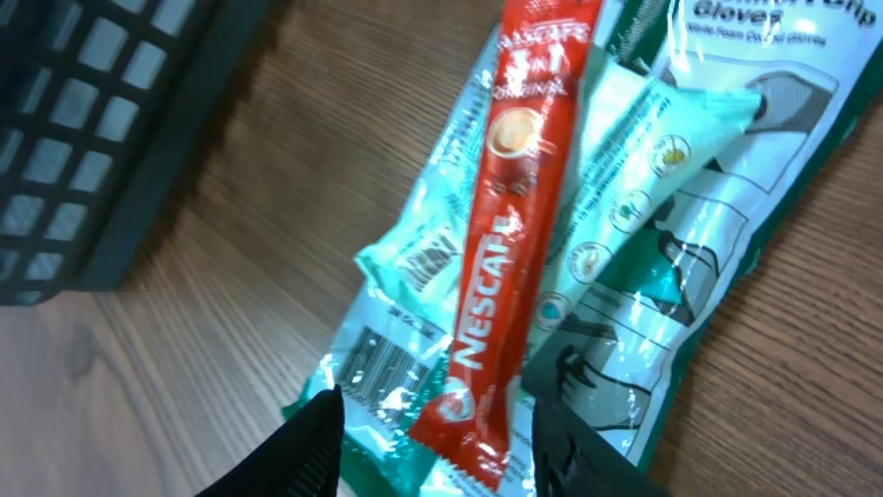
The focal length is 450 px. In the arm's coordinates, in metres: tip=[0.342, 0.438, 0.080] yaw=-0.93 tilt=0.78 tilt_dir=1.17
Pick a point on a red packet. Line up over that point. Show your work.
Red packet: pixel (461, 427)
Spot straight below the gripper: (497, 395)
Error right in the image ≈ -0.012 m
Error up in the image ≈ -0.010 m
Image right, in the arm's axes = (cos(yaw), sin(yaw)) = (cos(-0.93), sin(-0.93)) = (0.598, -0.802)
Image up, in the arm's axes = (-sin(yaw), cos(yaw)) = (0.802, 0.598)
Move = error right × image right + error up × image up = -0.012 × (0.598, -0.802) + (-0.010) × (0.802, 0.598) = (-0.015, 0.004) m
Target = tip + move = (0.342, 0.438) + (-0.015, 0.004) = (0.327, 0.442) m
Distance to move = √((-0.015)² + 0.004²) = 0.016 m
Lined up before the move (within 0.02 m)? 0.016 < 0.02, so yes
